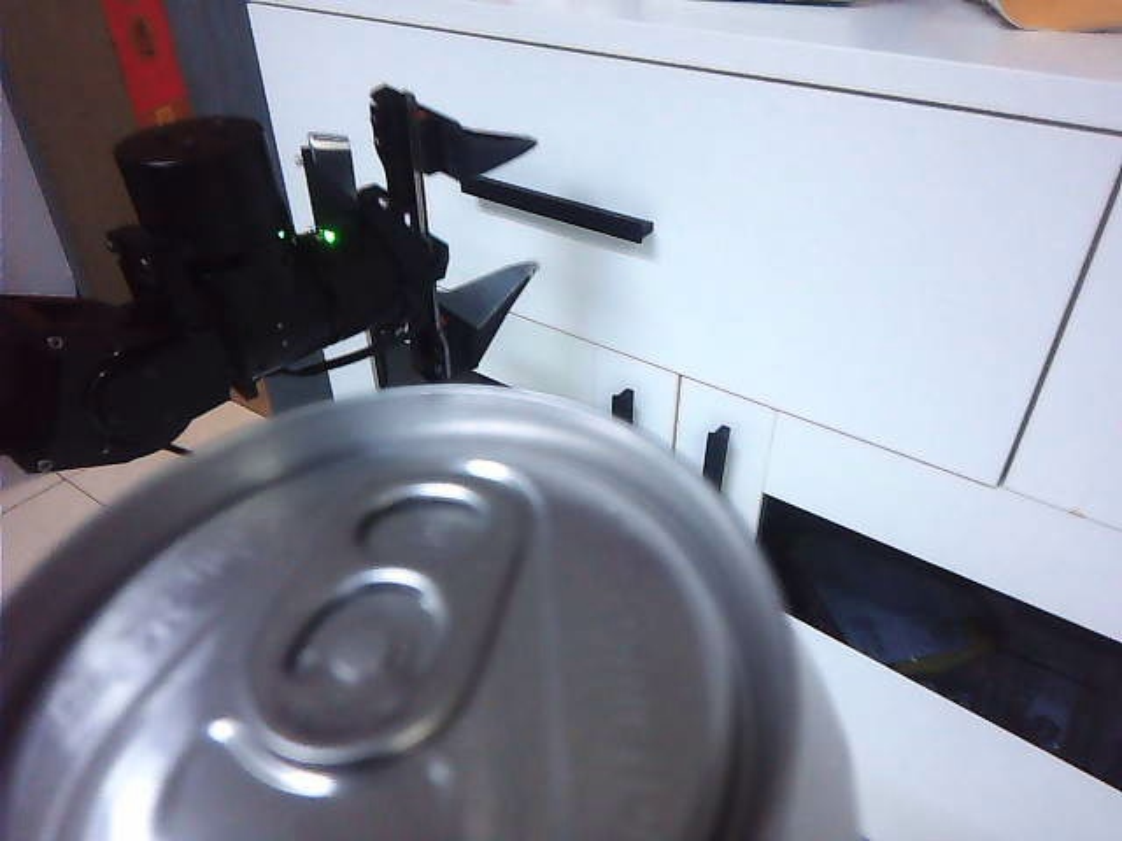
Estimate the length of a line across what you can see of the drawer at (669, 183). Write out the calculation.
Physical size: about 18.9 cm
Endpoints: (640, 358), (689, 71)
Apparent size = sqrt((689 - 640)^2 + (358 - 71)^2) = 291 px
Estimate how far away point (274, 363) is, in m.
0.371
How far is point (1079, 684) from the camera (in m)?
0.470
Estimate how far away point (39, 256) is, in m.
1.698
